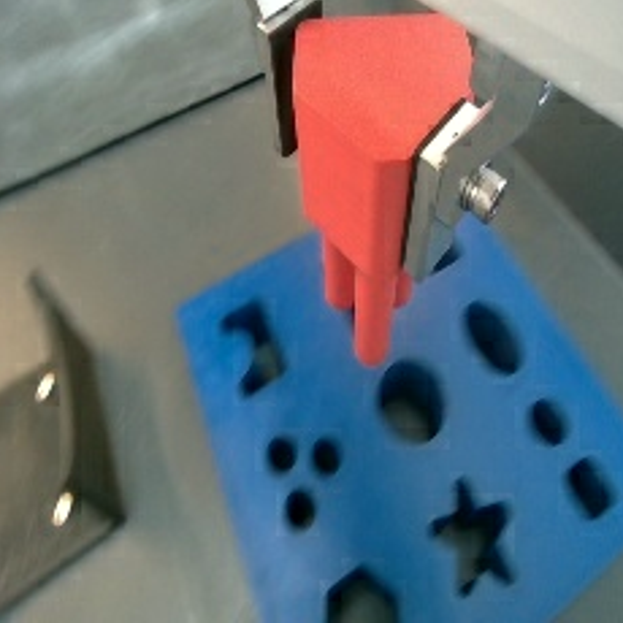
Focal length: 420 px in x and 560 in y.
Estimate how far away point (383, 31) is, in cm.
13.6
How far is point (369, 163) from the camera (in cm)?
11.1
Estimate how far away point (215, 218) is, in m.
0.396
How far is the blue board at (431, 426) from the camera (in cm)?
25.4
